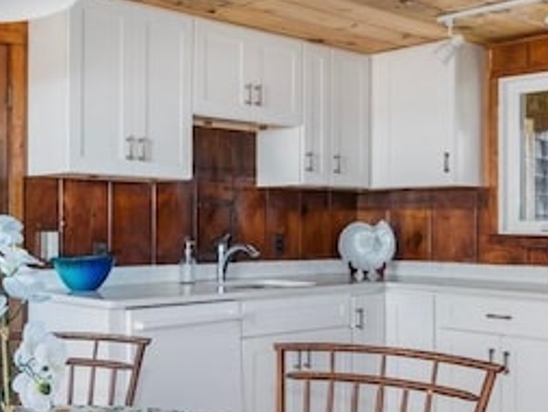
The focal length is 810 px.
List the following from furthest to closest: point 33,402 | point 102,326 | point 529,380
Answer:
point 529,380, point 102,326, point 33,402

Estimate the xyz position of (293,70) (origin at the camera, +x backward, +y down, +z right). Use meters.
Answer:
(-4.10, -0.67, 0.08)

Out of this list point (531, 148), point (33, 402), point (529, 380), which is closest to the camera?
point (33, 402)

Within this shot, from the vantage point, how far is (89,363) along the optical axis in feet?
6.41

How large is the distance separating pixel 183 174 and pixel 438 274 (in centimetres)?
168

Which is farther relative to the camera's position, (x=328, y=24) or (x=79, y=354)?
(x=328, y=24)

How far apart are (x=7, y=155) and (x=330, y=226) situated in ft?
6.90

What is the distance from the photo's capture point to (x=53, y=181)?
3.37 metres

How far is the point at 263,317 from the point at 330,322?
452mm

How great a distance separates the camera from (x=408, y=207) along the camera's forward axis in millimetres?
4709

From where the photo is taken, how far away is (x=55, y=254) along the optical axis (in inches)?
132

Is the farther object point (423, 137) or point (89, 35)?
point (423, 137)

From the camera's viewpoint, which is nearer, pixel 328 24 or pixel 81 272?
pixel 81 272

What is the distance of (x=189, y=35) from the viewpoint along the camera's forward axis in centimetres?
357

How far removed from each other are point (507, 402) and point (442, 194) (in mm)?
1237

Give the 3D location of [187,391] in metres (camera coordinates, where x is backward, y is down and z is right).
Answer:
(-3.10, 0.72, -0.34)

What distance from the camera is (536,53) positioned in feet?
14.0

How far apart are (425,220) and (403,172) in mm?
368

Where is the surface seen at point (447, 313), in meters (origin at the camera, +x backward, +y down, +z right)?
(-3.89, 0.49, 0.77)

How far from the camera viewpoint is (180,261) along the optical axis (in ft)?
12.8

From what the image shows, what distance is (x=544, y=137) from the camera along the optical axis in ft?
14.1

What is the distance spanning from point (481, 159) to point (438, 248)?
532 millimetres

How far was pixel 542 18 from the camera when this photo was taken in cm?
386
